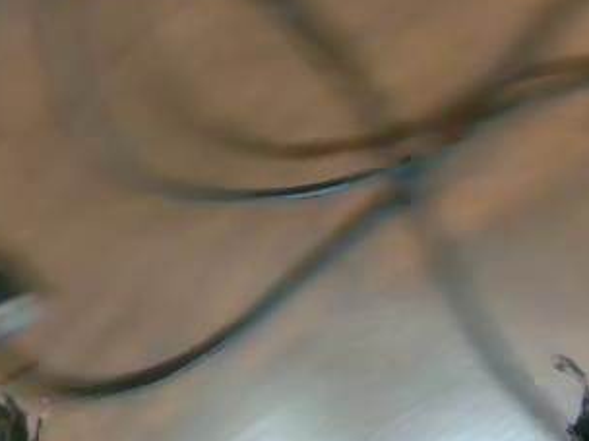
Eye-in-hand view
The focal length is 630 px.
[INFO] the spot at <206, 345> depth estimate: 24.9 cm.
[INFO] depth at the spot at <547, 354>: 23.6 cm.
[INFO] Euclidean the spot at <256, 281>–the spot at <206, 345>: 3.4 cm.
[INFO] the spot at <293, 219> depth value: 23.8 cm.
